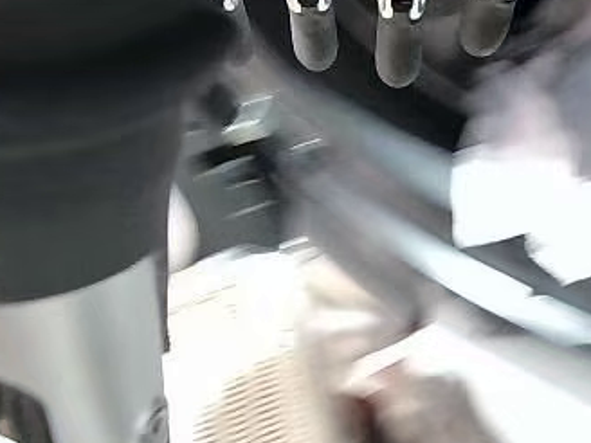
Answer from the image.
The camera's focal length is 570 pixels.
Prompt: The point at 321,8 is it farther from camera than the point at 127,314?
A) No
B) Yes
Response: B

Prompt: How far does the camera sit from the point at 71,427?
A) 151 millimeters
B) 276 millimeters
C) 83 millimeters
Response: C

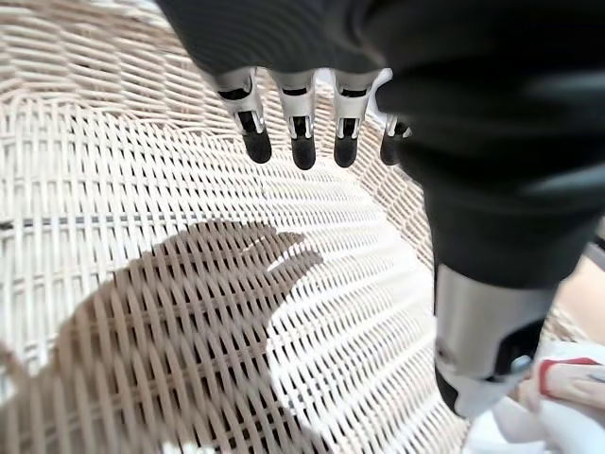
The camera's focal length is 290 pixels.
Prompt: The point at 232,266 is it farther from camera than the point at 119,362?
A) Yes
B) No
Response: A

Prompt: How far does the camera sit from the point at 28,414?
A) 84 millimeters
B) 39 millimeters
Response: A

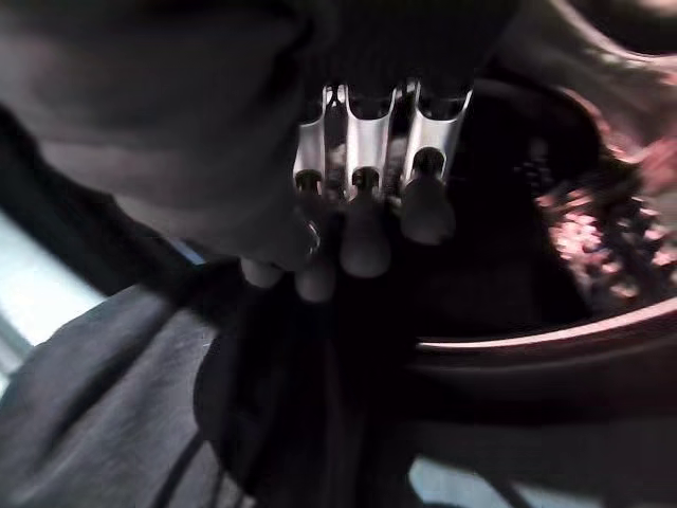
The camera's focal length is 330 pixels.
Prompt: The point at 440,31 is it farther from camera than the point at 567,490?
A) No
B) Yes
Response: A

Prompt: How far does the camera sit from the point at 290,148?
A) 20 millimeters
B) 11 millimeters
C) 69 millimeters
D) 37 millimeters
Response: C

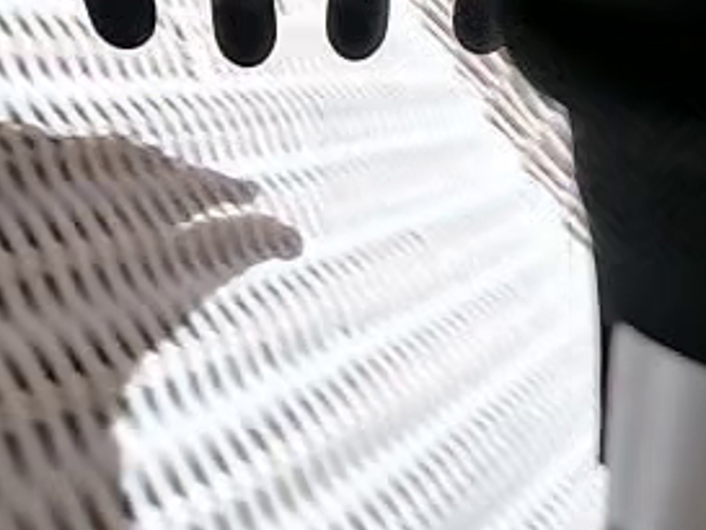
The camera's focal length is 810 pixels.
Prompt: The point at 505,78 is it farther from camera than the point at 528,515?
A) Yes
B) No
Response: A

Prompt: How far does the camera sit from the point at 21,301?
A) 141 millimeters
B) 86 millimeters
Response: A

